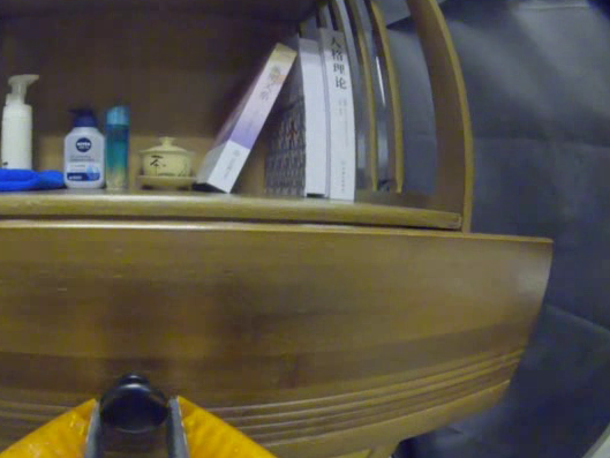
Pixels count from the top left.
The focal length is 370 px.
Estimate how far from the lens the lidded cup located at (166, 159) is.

Approx. 0.457 metres

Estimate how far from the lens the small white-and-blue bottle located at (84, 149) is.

Approx. 0.445 metres

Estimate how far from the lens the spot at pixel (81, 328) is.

Approx. 0.129 metres

